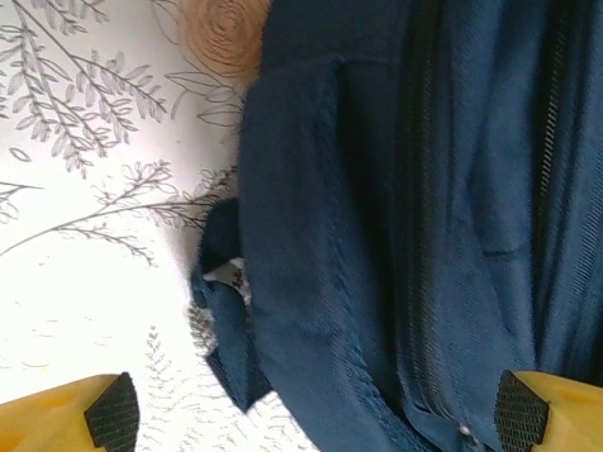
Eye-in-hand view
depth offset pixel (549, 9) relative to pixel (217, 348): -75 mm
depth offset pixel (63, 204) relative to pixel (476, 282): 29 mm
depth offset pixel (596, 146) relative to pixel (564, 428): 47 mm
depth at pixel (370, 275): 136 mm
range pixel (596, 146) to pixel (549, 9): 35 mm
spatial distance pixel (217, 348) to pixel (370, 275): 83 mm
